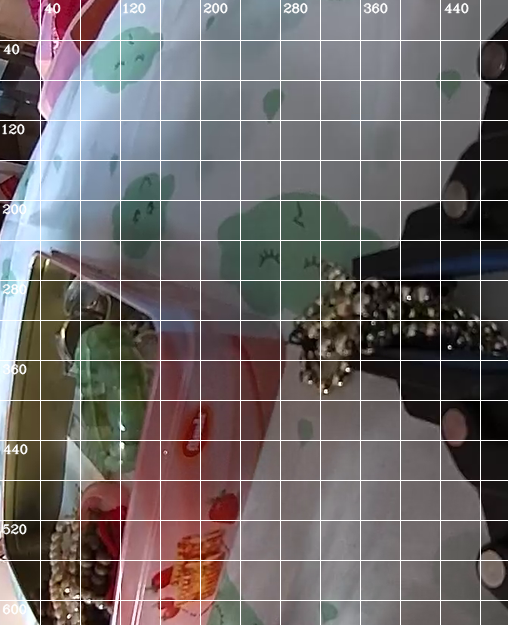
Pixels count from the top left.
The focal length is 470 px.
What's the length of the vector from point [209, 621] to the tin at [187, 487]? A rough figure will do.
8 cm
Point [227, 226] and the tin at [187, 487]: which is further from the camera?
Point [227, 226]
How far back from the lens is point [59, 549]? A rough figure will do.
21 cm
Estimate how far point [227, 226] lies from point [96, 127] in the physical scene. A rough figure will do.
17 cm
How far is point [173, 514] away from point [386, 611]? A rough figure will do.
7 cm
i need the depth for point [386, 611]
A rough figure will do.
11 cm
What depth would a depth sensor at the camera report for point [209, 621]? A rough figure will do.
16 cm
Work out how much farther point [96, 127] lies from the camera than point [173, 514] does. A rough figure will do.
15 cm
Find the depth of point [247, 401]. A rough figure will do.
15 cm
